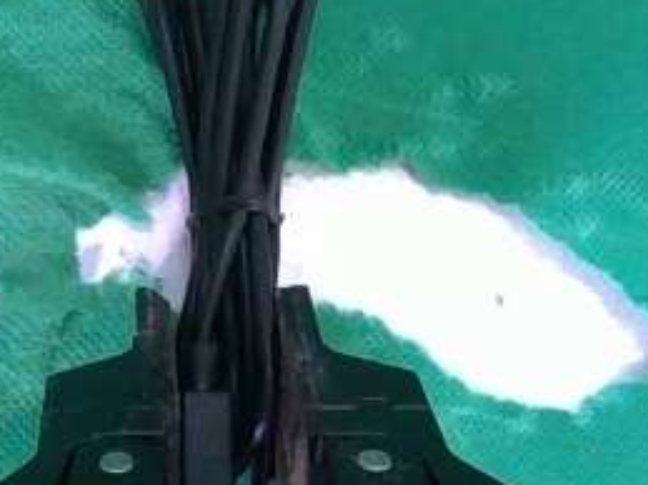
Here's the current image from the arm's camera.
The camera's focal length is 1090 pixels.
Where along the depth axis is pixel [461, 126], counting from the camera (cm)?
About 20.4 centimeters.

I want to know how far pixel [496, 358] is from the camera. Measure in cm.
About 20.2 centimeters.

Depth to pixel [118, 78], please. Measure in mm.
About 182 millimeters.

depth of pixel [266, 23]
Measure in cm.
About 17.8 centimeters.

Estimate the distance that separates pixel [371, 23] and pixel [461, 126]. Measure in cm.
About 2.5 centimeters.

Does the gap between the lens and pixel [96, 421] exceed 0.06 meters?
Yep.

